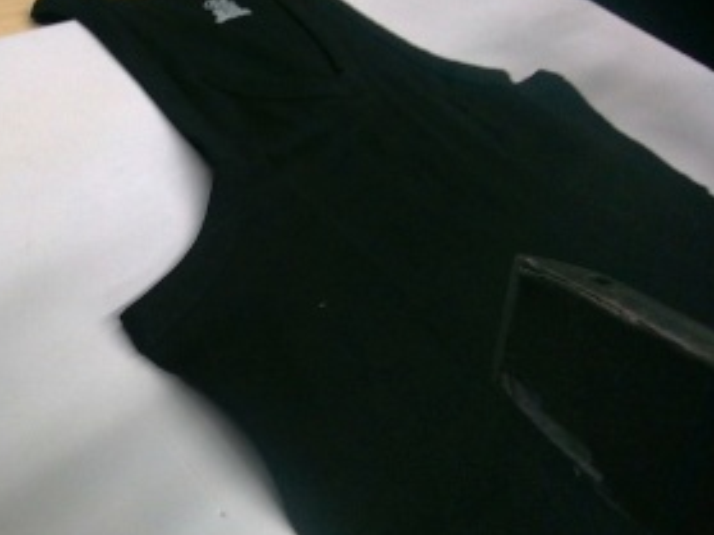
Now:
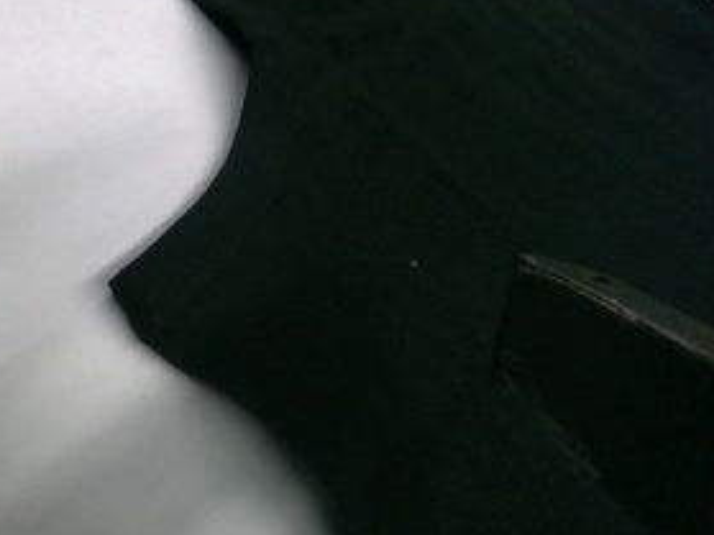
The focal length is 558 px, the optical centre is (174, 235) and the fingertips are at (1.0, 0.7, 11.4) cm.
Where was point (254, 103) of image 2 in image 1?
[216, 201]
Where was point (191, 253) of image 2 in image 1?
[171, 297]
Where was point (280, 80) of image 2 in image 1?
[234, 186]
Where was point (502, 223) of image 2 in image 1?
[391, 278]
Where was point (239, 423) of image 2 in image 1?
[218, 421]
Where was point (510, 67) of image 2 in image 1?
[411, 167]
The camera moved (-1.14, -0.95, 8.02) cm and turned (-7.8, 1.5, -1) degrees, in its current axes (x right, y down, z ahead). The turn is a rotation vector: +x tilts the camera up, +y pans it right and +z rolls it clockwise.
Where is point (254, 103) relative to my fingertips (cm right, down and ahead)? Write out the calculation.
In image 1: (216, 201)
Lens distortion: small
Without the rotation = (216, 201) rotated by (7.8, -1.5, 1) degrees = (203, 124)
Shift in x = 203 − 254 = -51 px
Pixels from centre = 203 − 174 = 29 px
Depth = (focal length × move right − pixels from centre × move ahead) ÷ shift = (558 × (-1.14) − 29 × 8.02) ÷ (-51) = (-636.12 − 232.58) ÷ (-51) = -868.7 ÷ (-51) = 17.0 cm
Right of the camera = (x − centre x) × depth ÷ focal length = (254 − 174) × 17.0 ÷ 558 = 2.4 cm
Down from the camera = (y − centre y) × depth ÷ focal length = (103 − 235) × 17.0 ÷ 558 = -4.0 cm
From the fingertips = (right, down, depth) − fingertips = (2.4, -4.0, 17.0) − (1.0, 0.7, 11.4) = (1.4, -4.7, 5.6) cm
Between the fingers? no
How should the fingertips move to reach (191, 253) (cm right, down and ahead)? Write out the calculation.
In image 1: (171, 297)
Lens distortion: small
Without the rotation = (171, 297) rotated by (7.8, -1.5, 1) degrees = (156, 221)
Shift in x = 156 − 191 = -35 px
Pixels from centre = 156 − 174 = -18 px
Depth = (focal length × move right − pixels from centre × move ahead) ÷ shift = (558 × (-1.14) − (-18) × 8.02) ÷ (-35) = (-636.12 − (-144.36)) ÷ (-35) = -491.76 ÷ (-35) = 14.1 cm
Right of the camera = (x − centre x) × depth ÷ focal length = (191 − 174) × 14.1 ÷ 558 = 0.4 cm
Down from the camera = (y − centre y) × depth ÷ focal length = (253 − 235) × 14.1 ÷ 558 = 0.5 cm
From the fingertips = (right, down, depth) − fingertips = (0.4, 0.5, 14.1) − (1.0, 0.7, 11.4) = (-0.6, -0.2, 2.7) cm
Between the fingers? no
